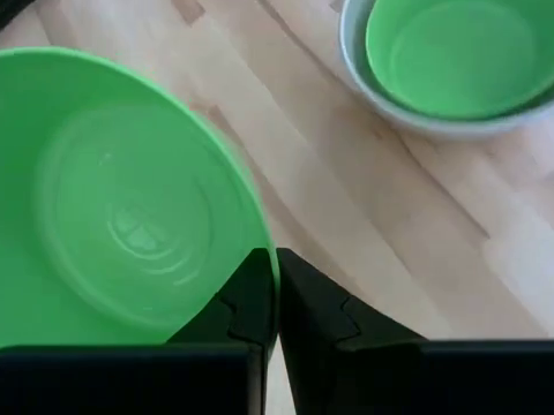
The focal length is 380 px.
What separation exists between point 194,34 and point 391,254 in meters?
0.282

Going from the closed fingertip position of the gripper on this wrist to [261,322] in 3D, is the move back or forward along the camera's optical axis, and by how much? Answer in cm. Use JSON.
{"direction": "back", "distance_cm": 4.5}

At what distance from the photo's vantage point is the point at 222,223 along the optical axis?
0.131 meters

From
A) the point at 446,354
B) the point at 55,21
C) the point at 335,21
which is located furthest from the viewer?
the point at 55,21

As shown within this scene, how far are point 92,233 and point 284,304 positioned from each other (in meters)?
0.090

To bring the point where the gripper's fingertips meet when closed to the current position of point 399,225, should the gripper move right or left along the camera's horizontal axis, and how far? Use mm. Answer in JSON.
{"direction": "right", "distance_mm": 87}

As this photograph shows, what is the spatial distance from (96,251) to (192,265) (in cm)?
4.0

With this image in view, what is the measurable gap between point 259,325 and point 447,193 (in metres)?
0.248

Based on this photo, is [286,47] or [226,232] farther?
[286,47]

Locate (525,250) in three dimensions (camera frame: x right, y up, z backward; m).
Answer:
(0.161, -0.028, -0.256)

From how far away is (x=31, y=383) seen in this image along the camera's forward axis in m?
0.031

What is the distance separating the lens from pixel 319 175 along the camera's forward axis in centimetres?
30.3

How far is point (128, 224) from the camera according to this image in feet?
0.455

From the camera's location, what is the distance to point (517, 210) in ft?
0.863

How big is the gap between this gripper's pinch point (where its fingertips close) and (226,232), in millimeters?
30

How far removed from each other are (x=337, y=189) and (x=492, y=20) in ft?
0.514

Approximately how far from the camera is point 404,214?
28.0cm

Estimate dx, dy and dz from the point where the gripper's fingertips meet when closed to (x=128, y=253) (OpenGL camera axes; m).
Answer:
(-0.058, 0.001, -0.031)

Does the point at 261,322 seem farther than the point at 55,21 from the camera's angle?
No

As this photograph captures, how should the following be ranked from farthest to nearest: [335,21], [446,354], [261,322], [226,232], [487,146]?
1. [335,21]
2. [487,146]
3. [226,232]
4. [261,322]
5. [446,354]

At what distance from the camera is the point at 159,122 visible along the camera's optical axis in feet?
0.410

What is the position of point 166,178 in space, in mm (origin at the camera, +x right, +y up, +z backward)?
(-40, 11, -132)

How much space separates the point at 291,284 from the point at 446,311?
0.699ft

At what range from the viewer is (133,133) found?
5.04 inches

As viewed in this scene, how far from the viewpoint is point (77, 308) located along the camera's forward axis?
14.2 cm

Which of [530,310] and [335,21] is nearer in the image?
[530,310]

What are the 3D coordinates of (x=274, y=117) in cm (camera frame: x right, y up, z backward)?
(-0.3, 7.8, -32.6)
